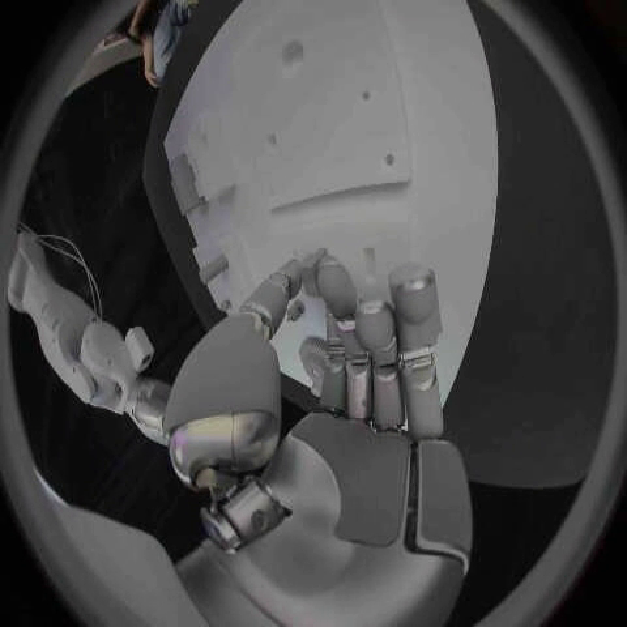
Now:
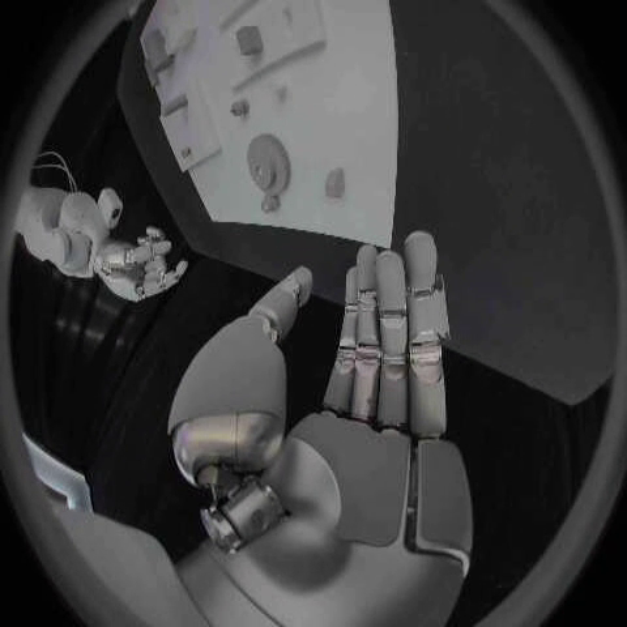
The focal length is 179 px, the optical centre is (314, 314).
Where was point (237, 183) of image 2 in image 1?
[280, 350]
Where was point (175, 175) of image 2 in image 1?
[206, 300]
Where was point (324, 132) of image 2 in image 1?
hidden
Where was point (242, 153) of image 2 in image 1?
[290, 335]
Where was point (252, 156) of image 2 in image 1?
[307, 355]
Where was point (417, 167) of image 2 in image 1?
[464, 394]
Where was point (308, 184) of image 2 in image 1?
hidden
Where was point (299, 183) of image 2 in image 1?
hidden
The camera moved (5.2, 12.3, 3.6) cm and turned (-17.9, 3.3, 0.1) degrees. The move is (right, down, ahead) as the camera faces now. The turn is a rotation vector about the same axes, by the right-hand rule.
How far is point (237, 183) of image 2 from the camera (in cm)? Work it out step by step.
Match in image 1: (280, 350)
Lens distortion: too large to triangulate
Estimated depth ≈ 23.1 cm
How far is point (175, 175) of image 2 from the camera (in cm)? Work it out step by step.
Match in image 1: (206, 300)
Lens distortion: too large to triangulate
Estimated depth ≈ 28.1 cm
